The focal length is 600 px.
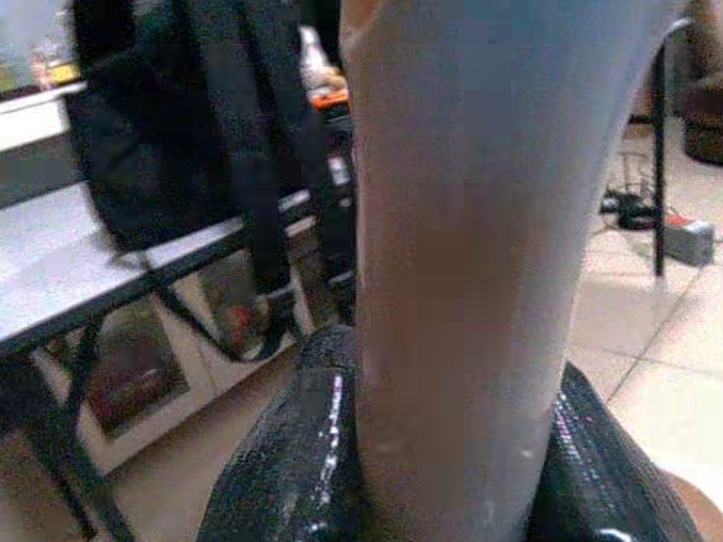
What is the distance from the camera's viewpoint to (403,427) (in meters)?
0.058

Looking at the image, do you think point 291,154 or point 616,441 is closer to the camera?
point 616,441

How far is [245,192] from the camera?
57.8cm

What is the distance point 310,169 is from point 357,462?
1.869 ft

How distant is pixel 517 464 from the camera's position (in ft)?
0.190

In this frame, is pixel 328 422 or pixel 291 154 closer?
pixel 328 422

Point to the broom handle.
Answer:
(473, 243)

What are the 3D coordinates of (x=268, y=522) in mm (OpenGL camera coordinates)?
(-9, -23, -54)

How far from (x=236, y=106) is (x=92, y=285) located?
0.739 ft

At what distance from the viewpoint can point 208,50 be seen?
0.542m

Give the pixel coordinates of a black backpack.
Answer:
[182,111]

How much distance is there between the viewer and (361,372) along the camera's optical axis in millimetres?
62

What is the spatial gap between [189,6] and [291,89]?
114mm

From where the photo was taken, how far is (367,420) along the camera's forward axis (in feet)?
0.205

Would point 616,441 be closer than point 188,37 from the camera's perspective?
Yes

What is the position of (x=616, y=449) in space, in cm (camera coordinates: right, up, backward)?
(2.6, -1.8, -5.9)

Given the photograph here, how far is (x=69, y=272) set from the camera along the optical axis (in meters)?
0.639

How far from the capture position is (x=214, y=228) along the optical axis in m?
0.663

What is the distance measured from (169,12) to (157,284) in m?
0.250
